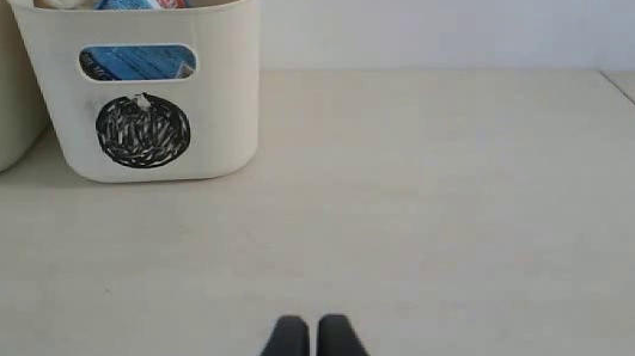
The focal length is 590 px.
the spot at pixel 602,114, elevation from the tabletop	0.0 inches
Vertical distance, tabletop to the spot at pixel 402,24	2.1 inches
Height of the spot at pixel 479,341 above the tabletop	0.0 inches
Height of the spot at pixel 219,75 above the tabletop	3.7 inches
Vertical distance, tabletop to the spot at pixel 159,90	3.4 inches
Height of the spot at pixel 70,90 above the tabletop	3.4 inches
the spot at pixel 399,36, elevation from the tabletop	1.6 inches
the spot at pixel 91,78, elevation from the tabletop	3.7 inches
